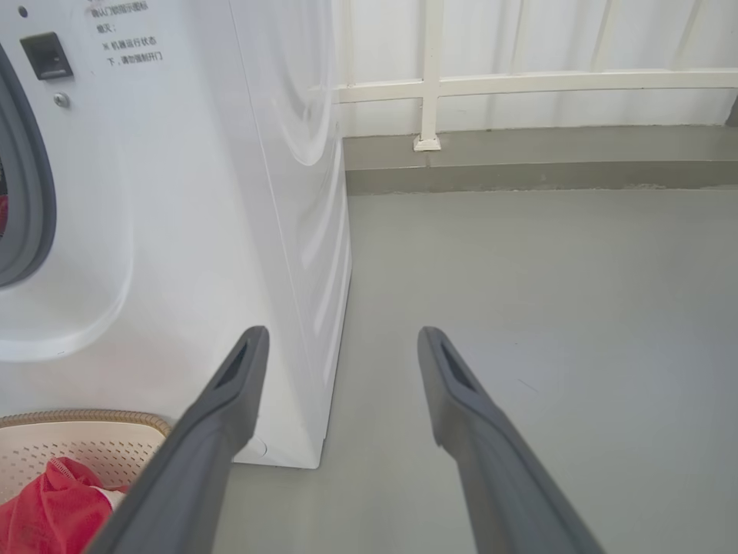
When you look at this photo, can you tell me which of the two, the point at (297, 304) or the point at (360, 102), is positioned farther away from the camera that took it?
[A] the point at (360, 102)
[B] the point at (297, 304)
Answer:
A
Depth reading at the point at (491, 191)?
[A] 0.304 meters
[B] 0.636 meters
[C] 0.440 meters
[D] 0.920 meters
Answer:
D
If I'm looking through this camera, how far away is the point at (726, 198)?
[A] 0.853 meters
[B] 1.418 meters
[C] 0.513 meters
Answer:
A
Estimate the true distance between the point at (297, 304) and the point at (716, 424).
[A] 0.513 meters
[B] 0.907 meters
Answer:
A
